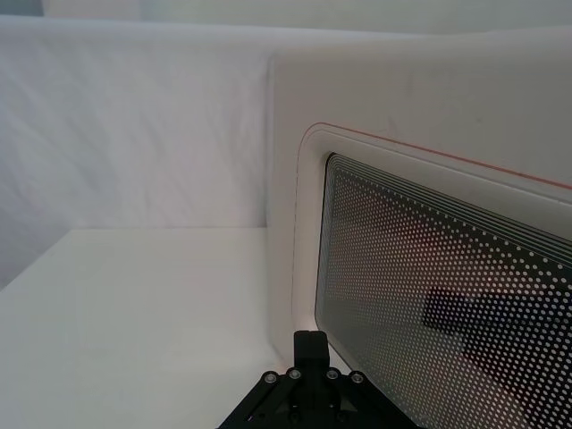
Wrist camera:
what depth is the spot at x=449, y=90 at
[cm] approx. 12.1 centimetres
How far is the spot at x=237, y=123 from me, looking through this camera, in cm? approx. 51.2 centimetres
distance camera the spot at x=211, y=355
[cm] approx. 32.3 centimetres
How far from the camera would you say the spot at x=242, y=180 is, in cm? approx. 54.8 centimetres
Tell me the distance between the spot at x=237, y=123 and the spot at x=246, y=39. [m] approx. 0.112 metres
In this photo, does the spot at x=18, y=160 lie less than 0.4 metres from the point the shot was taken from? no
